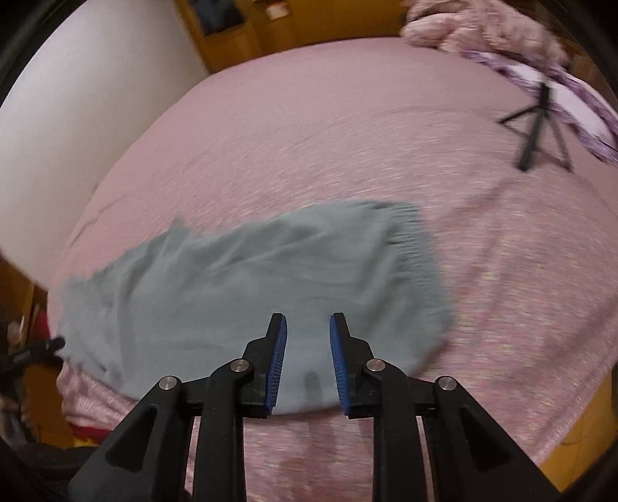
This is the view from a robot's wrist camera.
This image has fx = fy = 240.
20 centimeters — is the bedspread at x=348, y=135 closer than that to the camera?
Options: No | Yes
No

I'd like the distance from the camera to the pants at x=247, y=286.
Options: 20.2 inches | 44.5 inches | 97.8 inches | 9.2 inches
9.2 inches

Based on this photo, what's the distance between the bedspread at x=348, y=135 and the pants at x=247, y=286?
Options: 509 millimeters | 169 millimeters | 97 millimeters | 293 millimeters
293 millimeters

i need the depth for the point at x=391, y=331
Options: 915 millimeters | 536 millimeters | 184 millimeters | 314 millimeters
184 millimeters

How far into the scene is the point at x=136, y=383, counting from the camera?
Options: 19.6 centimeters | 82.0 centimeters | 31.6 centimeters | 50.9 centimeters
19.6 centimeters

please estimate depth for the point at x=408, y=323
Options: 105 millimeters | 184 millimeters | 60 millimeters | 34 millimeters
184 millimeters

